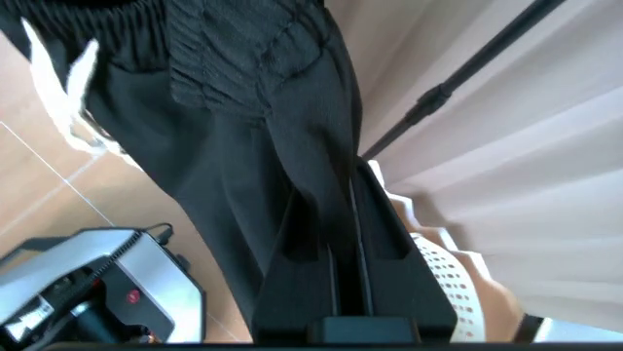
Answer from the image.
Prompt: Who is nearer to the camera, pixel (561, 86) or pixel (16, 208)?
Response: Pixel (561, 86).

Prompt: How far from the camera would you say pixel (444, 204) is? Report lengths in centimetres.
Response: 108.2 cm.

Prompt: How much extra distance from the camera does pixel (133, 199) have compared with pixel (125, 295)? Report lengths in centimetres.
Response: 26.9 cm.

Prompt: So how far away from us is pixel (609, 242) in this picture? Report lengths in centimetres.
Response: 71.9 cm.

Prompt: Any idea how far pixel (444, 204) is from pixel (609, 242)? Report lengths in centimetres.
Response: 43.4 cm.

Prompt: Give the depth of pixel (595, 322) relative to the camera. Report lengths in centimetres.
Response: 99.8 cm.

